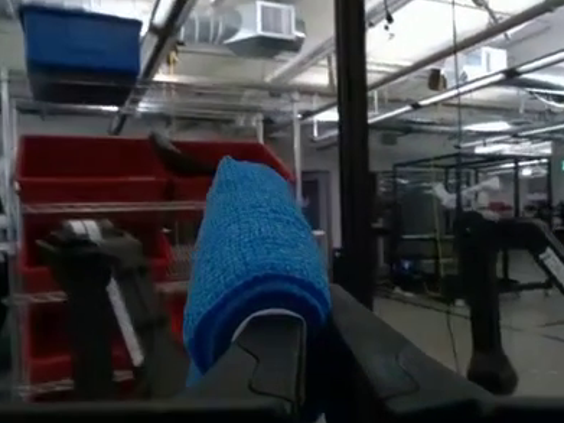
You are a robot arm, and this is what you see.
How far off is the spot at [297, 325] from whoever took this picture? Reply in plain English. 0.08 meters from the camera.
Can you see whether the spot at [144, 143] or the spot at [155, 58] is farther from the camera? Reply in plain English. The spot at [155, 58] is farther.
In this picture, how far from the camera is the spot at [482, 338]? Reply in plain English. The depth is 0.76 meters.
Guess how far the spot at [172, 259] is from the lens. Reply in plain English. Somewhere near 1.91 meters.
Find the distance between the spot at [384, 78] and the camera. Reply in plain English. Somewhere near 5.06 meters.
